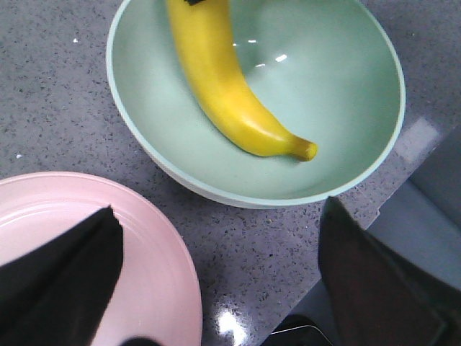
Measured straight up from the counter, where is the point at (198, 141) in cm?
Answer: 1.9 cm.
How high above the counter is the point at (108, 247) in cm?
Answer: 16.4 cm.
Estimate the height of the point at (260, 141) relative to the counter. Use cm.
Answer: 4.4 cm.
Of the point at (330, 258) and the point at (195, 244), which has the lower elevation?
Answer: The point at (195, 244).
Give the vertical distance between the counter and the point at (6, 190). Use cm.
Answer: 2.2 cm.
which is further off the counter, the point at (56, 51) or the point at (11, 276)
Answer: The point at (11, 276).
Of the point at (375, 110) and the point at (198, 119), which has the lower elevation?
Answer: The point at (198, 119).
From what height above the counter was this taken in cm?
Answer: 27.4 cm.
